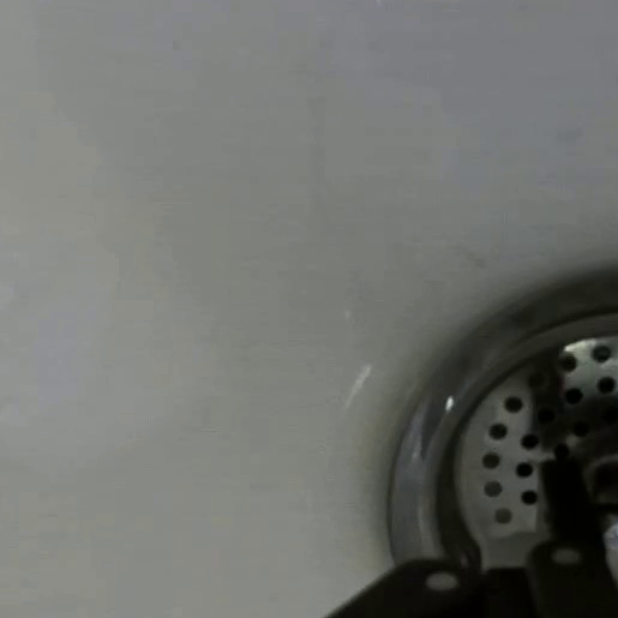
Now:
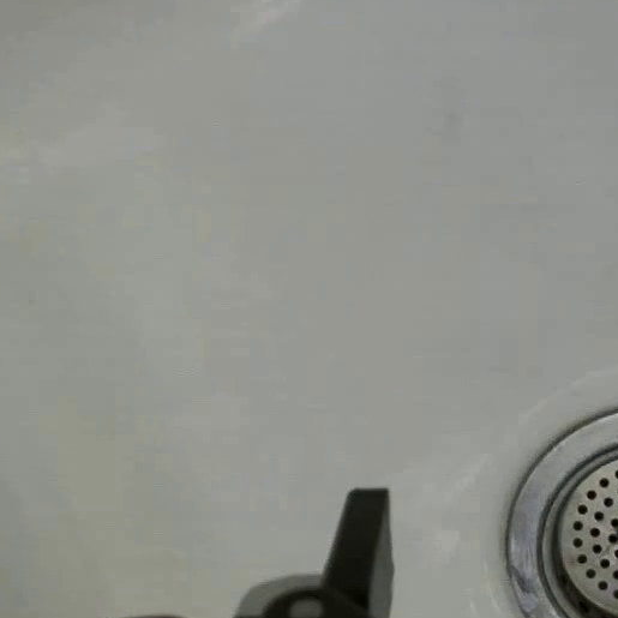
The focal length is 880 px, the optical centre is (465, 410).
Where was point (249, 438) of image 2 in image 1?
out of view
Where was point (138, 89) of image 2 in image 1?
out of view
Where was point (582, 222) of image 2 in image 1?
out of view
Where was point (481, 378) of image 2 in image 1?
[291, 260]
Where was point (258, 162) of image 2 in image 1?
out of view
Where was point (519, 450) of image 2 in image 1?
[382, 384]
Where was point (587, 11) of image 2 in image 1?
out of view
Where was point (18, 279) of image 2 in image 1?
out of view
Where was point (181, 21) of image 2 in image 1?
out of view
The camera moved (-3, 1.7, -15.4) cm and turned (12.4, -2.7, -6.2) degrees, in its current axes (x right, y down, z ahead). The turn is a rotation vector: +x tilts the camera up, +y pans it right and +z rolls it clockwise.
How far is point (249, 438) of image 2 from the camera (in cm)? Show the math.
Same point in image 1: out of view, so can't triangulate
Depth ≈ 33.9 cm
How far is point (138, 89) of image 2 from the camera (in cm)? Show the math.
Same point in image 1: out of view, so can't triangulate
Depth ≈ 32.2 cm
